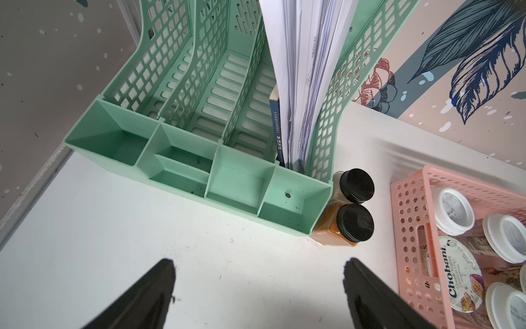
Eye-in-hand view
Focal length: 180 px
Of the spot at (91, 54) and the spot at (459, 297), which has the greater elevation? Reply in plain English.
It's the spot at (459, 297).
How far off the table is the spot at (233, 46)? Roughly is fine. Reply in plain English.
It's 2 cm up.
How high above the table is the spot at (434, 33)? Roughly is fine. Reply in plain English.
Its height is 16 cm.
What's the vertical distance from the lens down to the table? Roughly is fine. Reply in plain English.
The camera is at 31 cm.
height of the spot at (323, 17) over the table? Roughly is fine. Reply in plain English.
Its height is 24 cm.
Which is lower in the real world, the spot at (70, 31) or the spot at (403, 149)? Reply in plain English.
It's the spot at (403, 149).
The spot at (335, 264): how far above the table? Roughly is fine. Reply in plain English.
Its height is 0 cm.
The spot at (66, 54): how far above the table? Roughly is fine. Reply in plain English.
It's 4 cm up.
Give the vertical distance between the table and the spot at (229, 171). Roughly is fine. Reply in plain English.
Its height is 3 cm.
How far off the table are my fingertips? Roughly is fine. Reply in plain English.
The drop is 21 cm.
